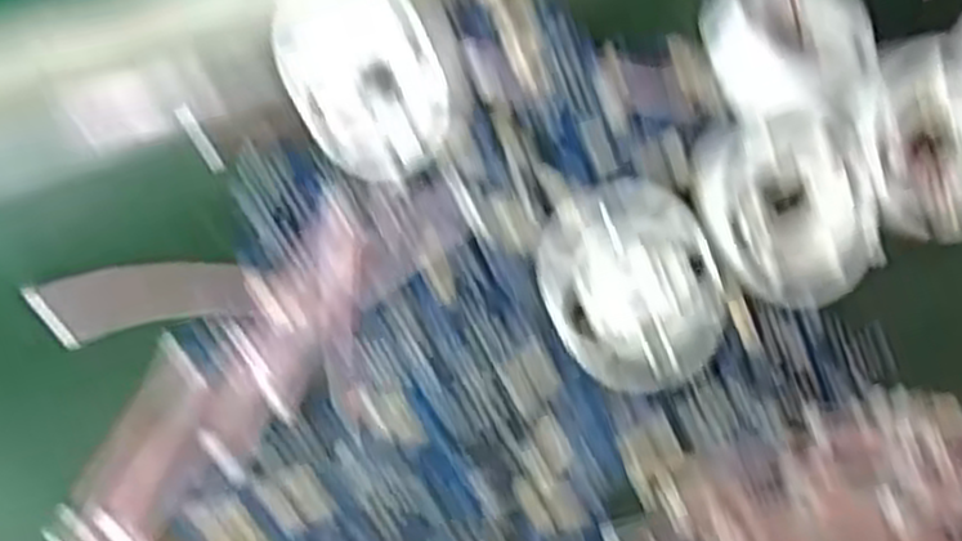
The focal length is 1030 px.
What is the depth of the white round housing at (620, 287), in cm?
33.5
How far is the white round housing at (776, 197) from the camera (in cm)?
33.7
